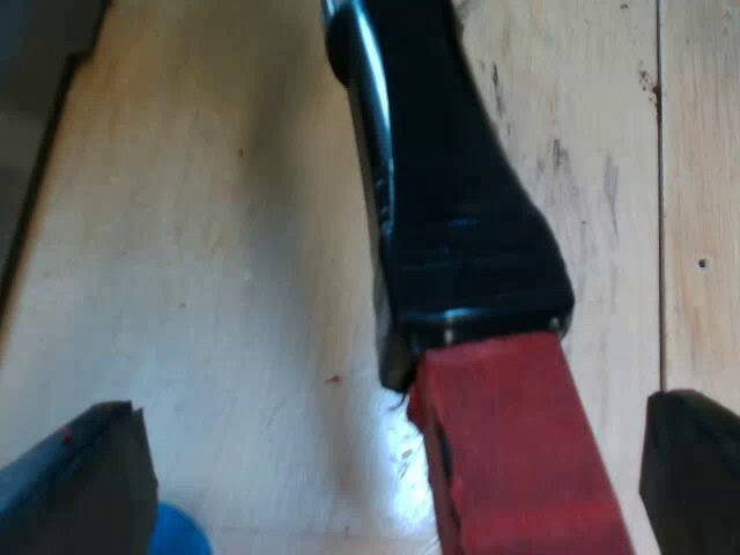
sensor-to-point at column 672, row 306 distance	28 centimeters
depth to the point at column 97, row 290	27 centimeters
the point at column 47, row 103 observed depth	27 centimeters
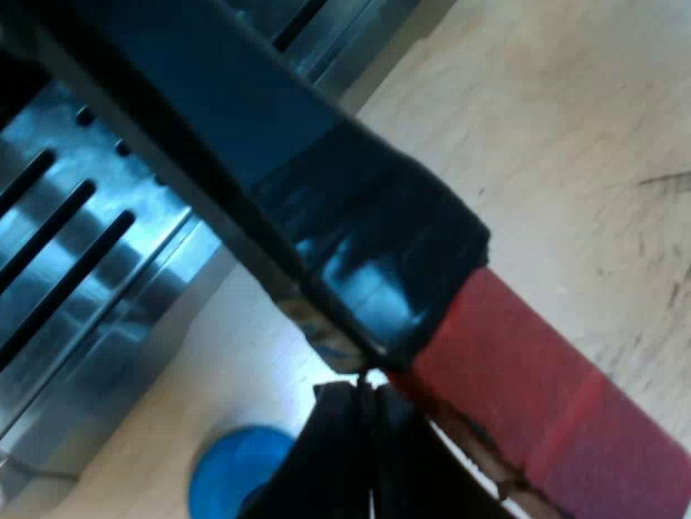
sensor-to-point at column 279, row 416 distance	28 centimeters
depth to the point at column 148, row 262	22 centimeters
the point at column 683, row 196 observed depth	35 centimeters
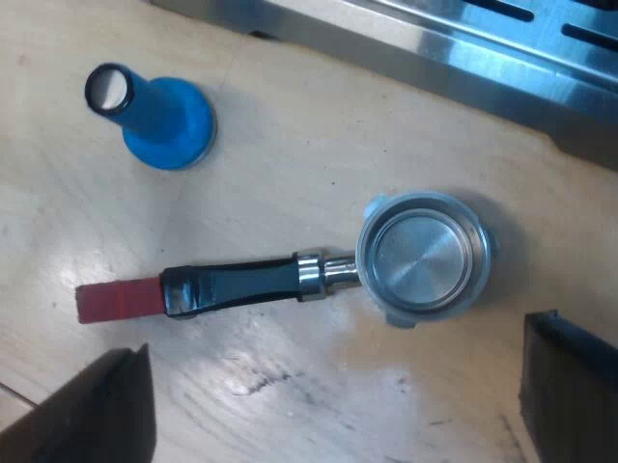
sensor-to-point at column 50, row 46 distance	35 centimeters
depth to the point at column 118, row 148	34 centimeters
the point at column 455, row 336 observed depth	30 centimeters
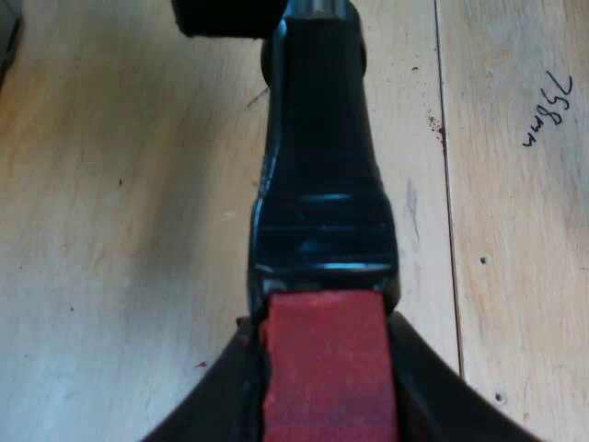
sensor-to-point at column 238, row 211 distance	29 centimeters
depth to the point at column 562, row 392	27 centimeters
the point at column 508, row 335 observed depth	28 centimeters
